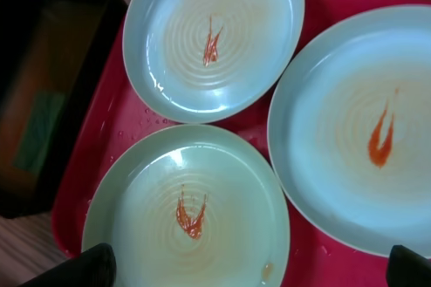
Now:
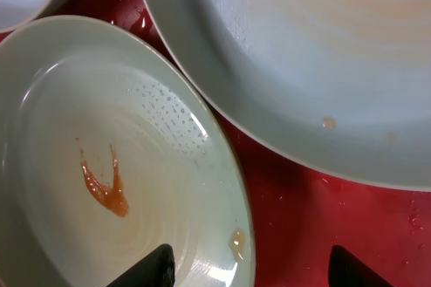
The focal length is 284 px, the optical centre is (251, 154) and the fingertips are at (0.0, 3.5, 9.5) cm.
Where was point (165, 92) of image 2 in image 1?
[255, 177]
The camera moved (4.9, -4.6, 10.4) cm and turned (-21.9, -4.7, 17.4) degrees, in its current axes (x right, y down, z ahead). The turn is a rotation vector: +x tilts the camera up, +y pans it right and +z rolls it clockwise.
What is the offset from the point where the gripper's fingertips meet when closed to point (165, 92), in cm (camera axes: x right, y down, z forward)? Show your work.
Match in image 1: (255, 177)
Lens distortion: small
With the camera's turn undone = (255, 177) rotated by (21.9, 4.7, -17.4) degrees = (269, 61)
Shift in x = 269 - 165 = 104 px
Pixels from centre = 269 - 251 = 18 px
Depth = (focal length × move right - pixels from centre × move ahead) / shift = (284 × 4.9 - 18 × 10.4) / 104 = (1391.6 - 187.2) / 104 = 1204.4 / 104 = 11.6 cm
Right of the camera = (x - centre x) × depth / focal length = (165 - 251) × 11.6 / 284 = -3.5 cm
Down from the camera = (y - centre y) × depth / focal length = (92 - 154) × 11.6 / 284 = -2.5 cm
Offset = (right, down, depth) - fingertips = (-3.5, -2.5, 11.6) - (0.0, 3.5, 9.5) = (-3.5, -6.0, 2.1) cm
If I closed now, would that point be between the fingertips? no
